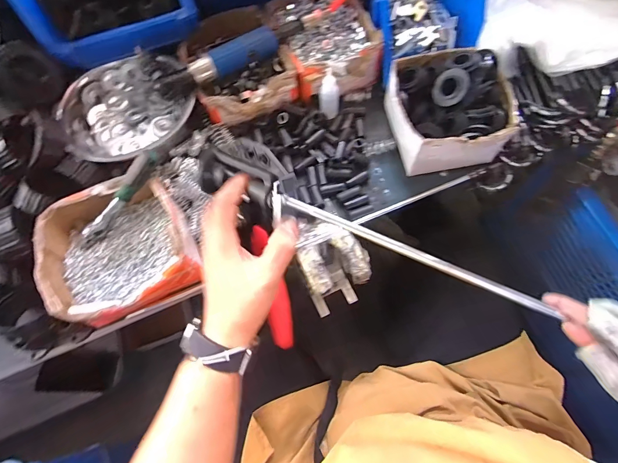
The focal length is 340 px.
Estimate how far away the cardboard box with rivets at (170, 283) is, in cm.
40.4
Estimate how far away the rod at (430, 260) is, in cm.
30.1
